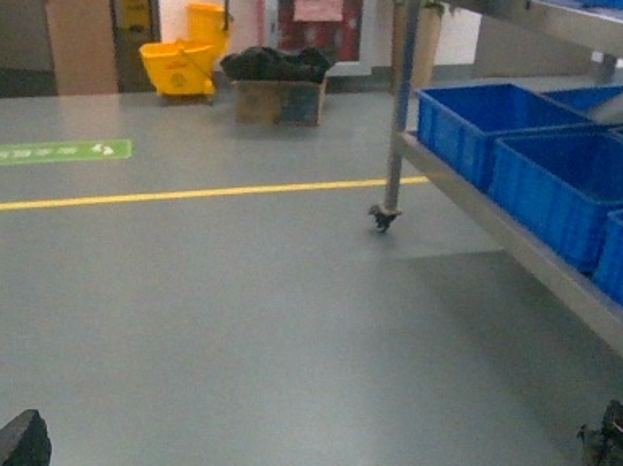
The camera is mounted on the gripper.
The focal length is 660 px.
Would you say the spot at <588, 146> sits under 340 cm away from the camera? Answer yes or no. yes
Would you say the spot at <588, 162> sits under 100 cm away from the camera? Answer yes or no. no
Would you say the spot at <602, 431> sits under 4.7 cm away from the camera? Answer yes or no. no
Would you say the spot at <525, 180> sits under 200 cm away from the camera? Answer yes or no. yes
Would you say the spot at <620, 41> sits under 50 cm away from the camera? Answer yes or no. no
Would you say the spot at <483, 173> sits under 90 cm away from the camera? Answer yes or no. no
